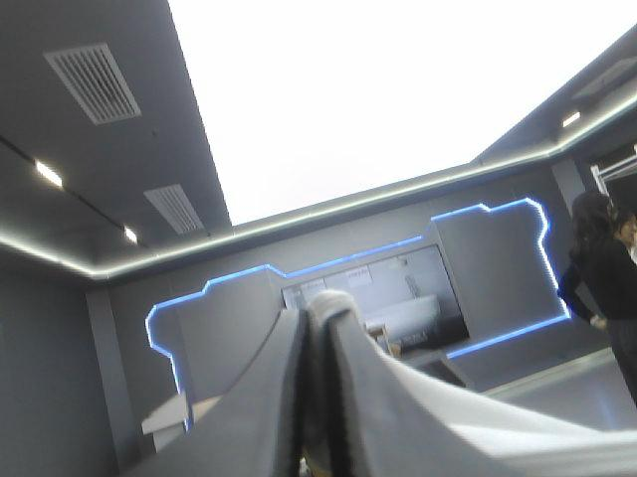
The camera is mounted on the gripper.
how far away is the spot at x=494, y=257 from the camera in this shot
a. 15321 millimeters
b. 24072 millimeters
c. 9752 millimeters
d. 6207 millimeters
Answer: d
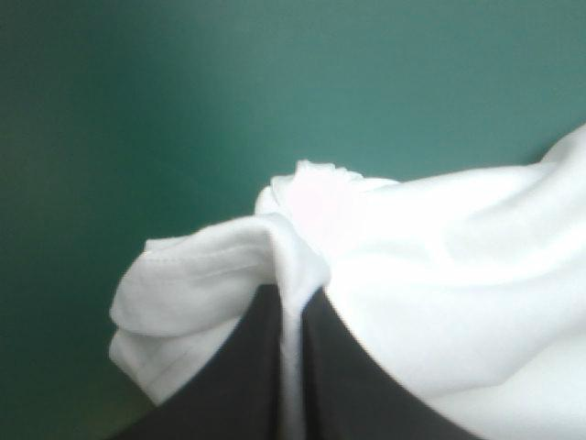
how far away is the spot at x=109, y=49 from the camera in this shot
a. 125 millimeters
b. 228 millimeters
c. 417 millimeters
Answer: b
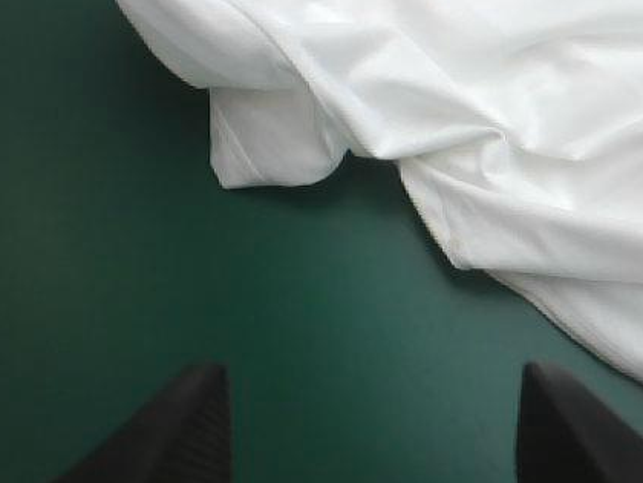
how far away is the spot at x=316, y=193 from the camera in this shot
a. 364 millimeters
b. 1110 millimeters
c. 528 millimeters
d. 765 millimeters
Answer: a
